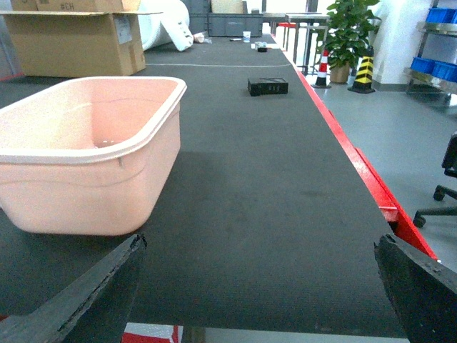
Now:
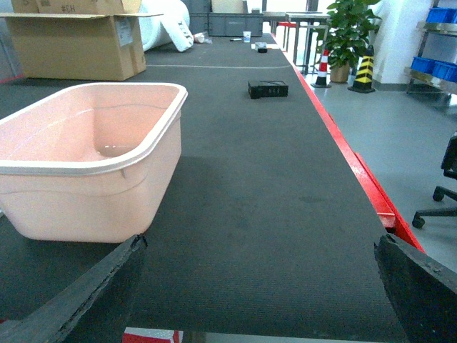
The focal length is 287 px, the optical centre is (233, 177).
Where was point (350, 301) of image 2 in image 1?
[353, 294]
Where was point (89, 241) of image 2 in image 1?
[86, 234]
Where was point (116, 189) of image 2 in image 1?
[113, 180]
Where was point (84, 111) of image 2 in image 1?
[83, 105]
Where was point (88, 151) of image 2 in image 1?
[86, 145]
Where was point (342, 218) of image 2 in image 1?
[343, 212]
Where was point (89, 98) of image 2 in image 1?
[88, 92]
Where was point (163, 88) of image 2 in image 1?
[161, 82]
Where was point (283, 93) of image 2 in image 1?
[283, 91]
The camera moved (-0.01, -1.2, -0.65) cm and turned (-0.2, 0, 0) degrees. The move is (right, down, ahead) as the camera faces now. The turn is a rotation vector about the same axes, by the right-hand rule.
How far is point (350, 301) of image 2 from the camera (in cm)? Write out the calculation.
In image 1: (353, 294)
Lens distortion: small
Without the rotation = (353, 294) rotated by (0.2, 0, 0) degrees = (353, 293)
Parallax in y = 293 - 301 = -8 px, too small to triangulate
Depth: about 33.3 cm
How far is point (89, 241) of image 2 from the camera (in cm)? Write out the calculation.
In image 1: (86, 234)
Lens distortion: small
Without the rotation = (86, 234) rotated by (0.2, 0, 0) degrees = (86, 233)
Parallax in y = 233 - 241 = -8 px, too small to triangulate
Depth: about 38.5 cm
